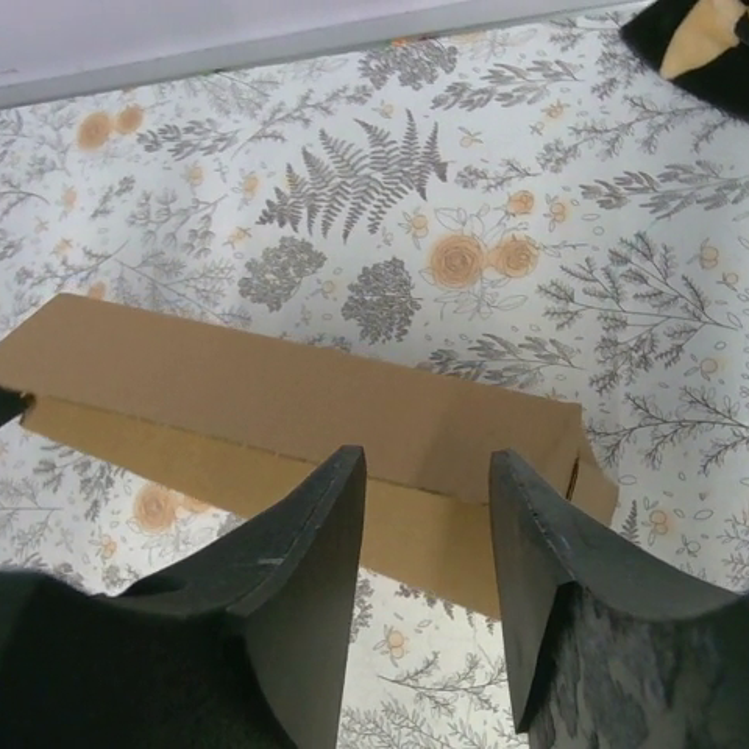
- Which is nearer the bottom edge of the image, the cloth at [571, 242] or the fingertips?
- The fingertips are nearer the bottom of the image than the cloth at [571, 242].
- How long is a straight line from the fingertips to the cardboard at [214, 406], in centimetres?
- The gap is 13.5 cm.
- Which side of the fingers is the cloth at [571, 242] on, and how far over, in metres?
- Roughly 0.093 m right for the cloth at [571, 242].
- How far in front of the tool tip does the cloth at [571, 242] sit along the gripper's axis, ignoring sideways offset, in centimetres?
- Approximately 27.0 cm.
